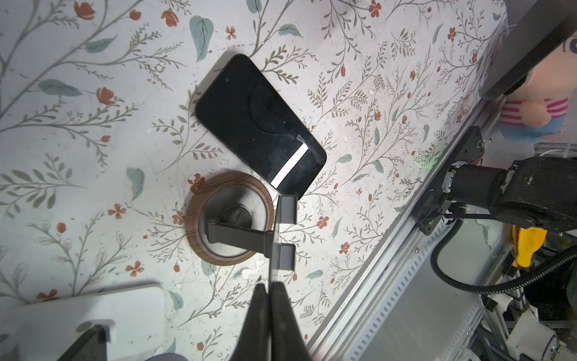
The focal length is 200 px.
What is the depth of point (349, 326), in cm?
34.2
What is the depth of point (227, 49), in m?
0.185
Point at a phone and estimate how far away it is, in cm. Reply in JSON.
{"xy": [243, 110], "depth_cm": 19.3}
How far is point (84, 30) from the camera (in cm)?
14.5
